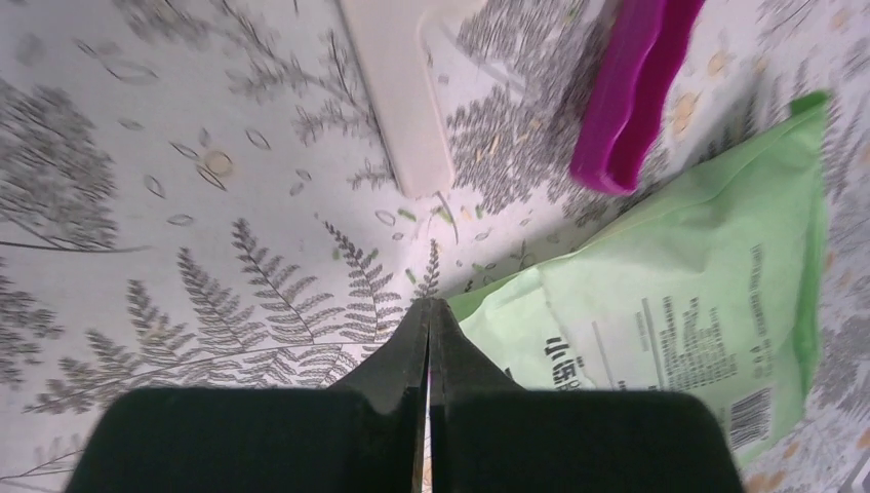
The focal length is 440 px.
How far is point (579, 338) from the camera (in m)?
0.209
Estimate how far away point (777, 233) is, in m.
0.210
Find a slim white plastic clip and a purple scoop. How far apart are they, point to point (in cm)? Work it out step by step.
Slim white plastic clip: pixel (406, 87), depth ~ 13.9 cm
Purple scoop: pixel (647, 46), depth ~ 15.4 cm
Gap in the image plane ~ 8.6 cm
Depth gap = 15.4 - 13.9 = 1.5 cm
Straight-line distance = sqrt(gap in the image plane**2 + depth gap**2) = sqrt(8.6**2 + 1.5**2) = 8.7 cm
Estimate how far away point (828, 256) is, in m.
0.316
